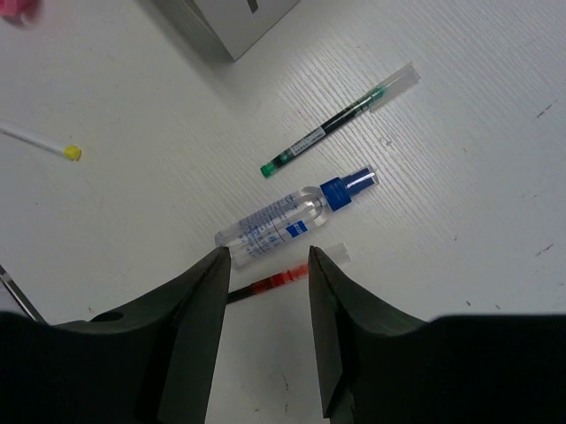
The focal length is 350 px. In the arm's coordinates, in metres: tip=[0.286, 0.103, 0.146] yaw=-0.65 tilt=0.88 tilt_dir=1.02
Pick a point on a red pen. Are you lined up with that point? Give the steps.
Red pen: at (281, 281)
Going straight down, the gripper lands at: (292, 236)
Offset right in the picture ≈ -0.011 m
Offset up in the picture ≈ -0.037 m
Picture right, in the arm's axes = (cos(yaw), sin(yaw)) = (cos(-0.65), sin(-0.65)) = (0.796, -0.605)
Picture up, in the arm's axes = (-sin(yaw), cos(yaw)) = (0.605, 0.796)
Move = offset right × picture right + offset up × picture up = -0.011 × (0.796, -0.605) + (-0.037) × (0.605, 0.796) = (-0.031, -0.023) m
New position = tip + move = (0.286, 0.103) + (-0.031, -0.023) = (0.255, 0.080) m
Distance to move = √((-0.031)² + (-0.023)²) = 0.039 m
Lined up (within 0.02 m)? 0.039 ≥ 0.02, so no
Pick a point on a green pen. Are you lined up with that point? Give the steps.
Green pen: at (340, 119)
Going straight down, the gripper lands at: (292, 236)
Offset right in the picture ≈ 0.035 m
Offset up in the picture ≈ 0.091 m
Picture right, in the arm's axes = (cos(yaw), sin(yaw)) = (cos(-0.65), sin(-0.65)) = (0.796, -0.605)
Picture up, in the arm's axes = (-sin(yaw), cos(yaw)) = (0.605, 0.796)
Move = offset right × picture right + offset up × picture up = 0.035 × (0.796, -0.605) + 0.091 × (0.605, 0.796) = (0.083, 0.051) m
New position = tip + move = (0.286, 0.103) + (0.083, 0.051) = (0.369, 0.154) m
Distance to move = √(0.083² + 0.051²) = 0.097 m
Lined up (within 0.02 m)? 0.097 ≥ 0.02, so no
